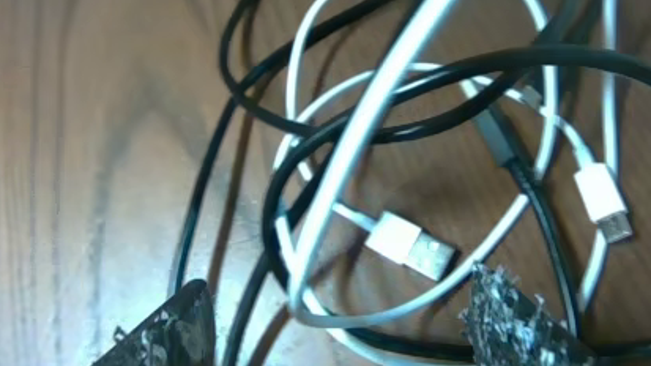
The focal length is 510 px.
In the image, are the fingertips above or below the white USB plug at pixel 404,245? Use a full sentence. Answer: The fingertips appear below the white USB plug at pixel 404,245 in the image.
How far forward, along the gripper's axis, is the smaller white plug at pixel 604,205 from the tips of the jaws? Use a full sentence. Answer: Counting only the direction the gripper points, the smaller white plug at pixel 604,205 is ahead of the jaw tips by 61 millimeters.
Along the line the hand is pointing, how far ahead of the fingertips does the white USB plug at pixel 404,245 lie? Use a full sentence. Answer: Along the tool axis, the white USB plug at pixel 404,245 sits beyond the tool tip by 66 millimeters.
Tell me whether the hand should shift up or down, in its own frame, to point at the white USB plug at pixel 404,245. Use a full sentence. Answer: For pointing at the white USB plug at pixel 404,245, the required vertical shift in the gripper frame is down.
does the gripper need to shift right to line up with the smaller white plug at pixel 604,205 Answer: yes
